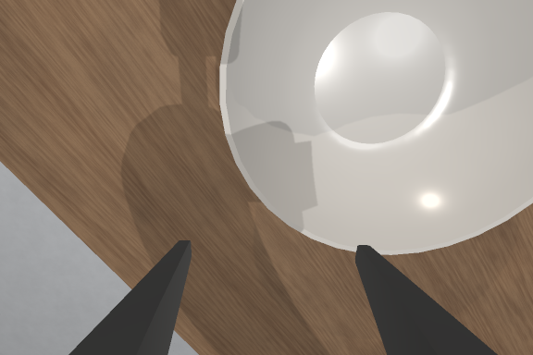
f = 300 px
In the end effector's frame, what displacement reaches the bowl seen at x=390, y=89, in millimeters? Number only. Positive means right and down and forward. (75, -46, 96)
Do we move right or left to line up with point x=360, y=151? right
Break down the path from the hand to point x=507, y=295 into its three gripper-frame parts. I need it in millimeters. Number only. Count right and down and forward as positive. (195, 116, 98)
Point x=524, y=287 is the target. How far do I shift sideways and vertically to align, in millimeters? Number only. Use signs: + is right and down. (205, 108)
How far does point x=524, y=287 lie from the point of view of this shot, in millimeters? Number only. 238
How much higher or lower than the tool line is point x=360, y=151, as seen by the wrist camera, in millimeters? Number only. Count down as positive. -6
how far ahead of the gripper tips is point x=360, y=151 along its axis
I need it in millimeters. Number only. 95
